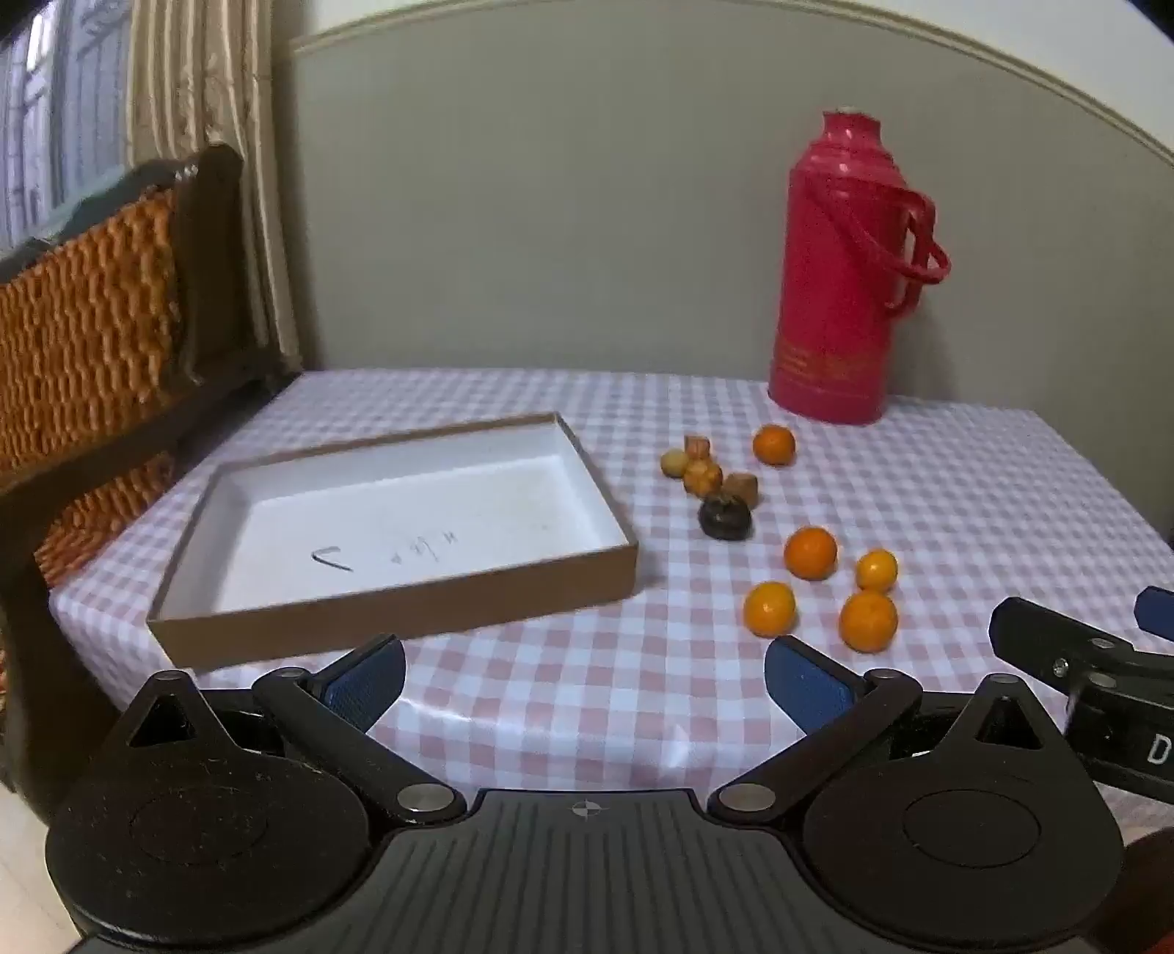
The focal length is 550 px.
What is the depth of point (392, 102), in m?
0.579
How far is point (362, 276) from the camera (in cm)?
72.9
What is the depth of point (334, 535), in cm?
41.8
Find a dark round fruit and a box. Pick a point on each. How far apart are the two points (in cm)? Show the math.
Dark round fruit: at (723, 514), depth ~ 40.4 cm
Box: at (462, 528), depth ~ 42.7 cm
Difference across the image ~ 20.2 cm
Depth difference = 42.7 - 40.4 = 2.3 cm
Distance = sqrt(difference across the image**2 + depth difference**2) = sqrt(20.2**2 + 2.3**2) = 20.3 cm
